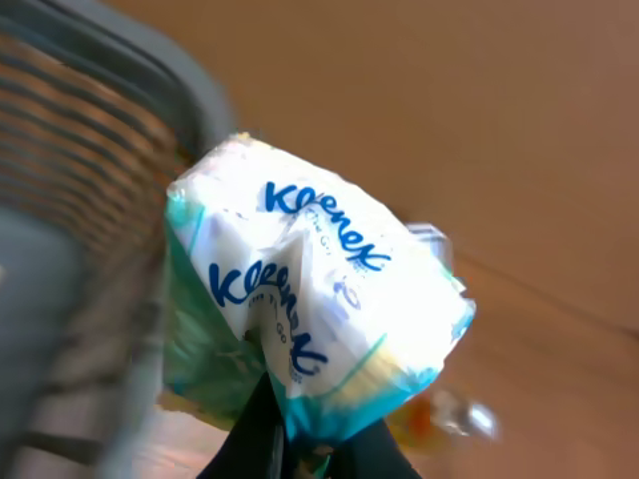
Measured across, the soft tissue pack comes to 6cm.
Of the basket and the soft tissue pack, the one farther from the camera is the basket.
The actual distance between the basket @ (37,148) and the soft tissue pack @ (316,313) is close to 33cm.
